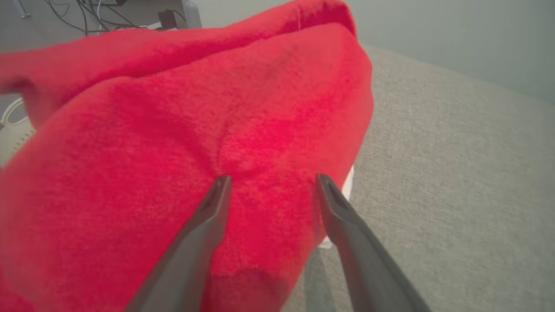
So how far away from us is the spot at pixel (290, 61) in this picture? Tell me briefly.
Somewhere near 12.1 centimeters.
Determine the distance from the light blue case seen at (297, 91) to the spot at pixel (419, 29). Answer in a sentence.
I can't spot any light blue case.
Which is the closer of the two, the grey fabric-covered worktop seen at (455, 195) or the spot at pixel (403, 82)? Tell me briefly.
Going with the grey fabric-covered worktop seen at (455, 195).
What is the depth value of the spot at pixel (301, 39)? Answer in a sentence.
The depth is 12.6 centimeters.
